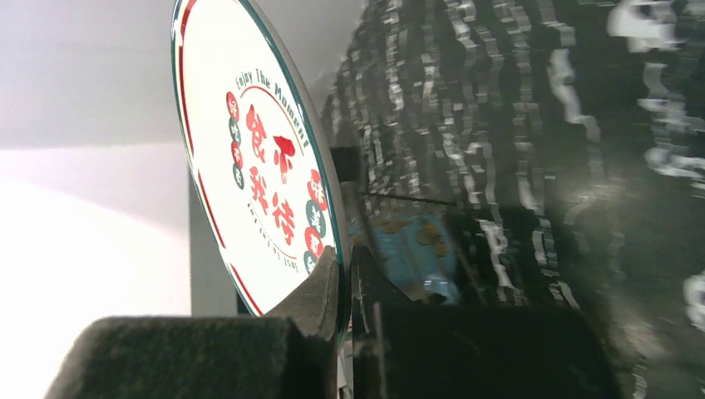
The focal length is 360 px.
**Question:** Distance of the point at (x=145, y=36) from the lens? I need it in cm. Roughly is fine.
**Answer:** 58 cm

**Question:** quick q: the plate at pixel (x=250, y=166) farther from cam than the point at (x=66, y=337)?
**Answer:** No

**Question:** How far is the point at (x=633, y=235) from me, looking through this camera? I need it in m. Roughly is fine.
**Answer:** 0.21 m

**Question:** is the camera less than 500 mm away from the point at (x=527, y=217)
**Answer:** Yes

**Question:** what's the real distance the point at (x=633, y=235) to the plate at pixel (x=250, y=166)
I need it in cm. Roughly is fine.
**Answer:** 22 cm

